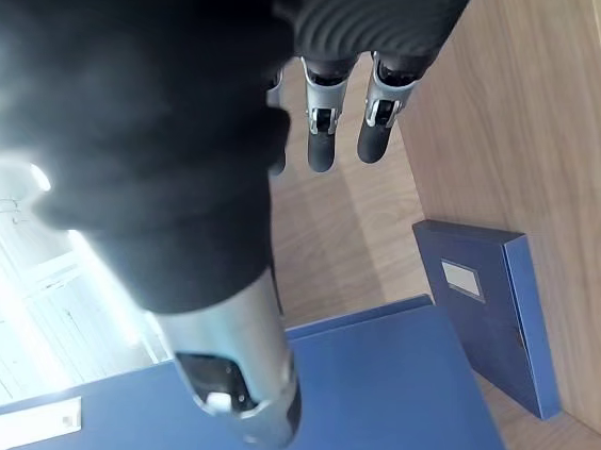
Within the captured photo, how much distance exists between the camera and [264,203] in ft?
0.22

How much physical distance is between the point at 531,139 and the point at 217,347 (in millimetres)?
413

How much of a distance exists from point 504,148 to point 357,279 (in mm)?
356

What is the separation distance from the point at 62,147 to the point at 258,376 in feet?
0.19

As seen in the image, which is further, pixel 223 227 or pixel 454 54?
pixel 454 54

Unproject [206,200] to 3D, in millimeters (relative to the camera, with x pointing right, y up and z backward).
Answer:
(-16, 4, -55)

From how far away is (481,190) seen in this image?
0.46 meters

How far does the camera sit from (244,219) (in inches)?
2.45

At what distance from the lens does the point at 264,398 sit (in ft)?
0.24

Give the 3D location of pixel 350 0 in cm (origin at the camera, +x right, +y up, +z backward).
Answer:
(1.0, 4.7, -7.1)

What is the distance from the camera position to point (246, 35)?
0.175 feet

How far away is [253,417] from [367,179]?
0.59 metres

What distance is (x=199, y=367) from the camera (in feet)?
0.22

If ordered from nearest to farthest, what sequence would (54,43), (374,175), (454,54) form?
(54,43)
(454,54)
(374,175)

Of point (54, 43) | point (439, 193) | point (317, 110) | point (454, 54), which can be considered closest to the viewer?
point (54, 43)

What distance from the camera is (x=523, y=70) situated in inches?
13.36

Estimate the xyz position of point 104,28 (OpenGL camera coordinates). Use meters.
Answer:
(-0.025, 0.025, -0.041)

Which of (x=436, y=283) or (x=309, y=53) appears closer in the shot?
(x=309, y=53)

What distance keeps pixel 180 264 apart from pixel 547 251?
46.6 cm

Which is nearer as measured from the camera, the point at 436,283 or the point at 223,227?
the point at 223,227

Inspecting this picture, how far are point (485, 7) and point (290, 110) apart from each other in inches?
12.54

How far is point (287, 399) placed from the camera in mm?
77

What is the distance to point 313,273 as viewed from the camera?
0.65m
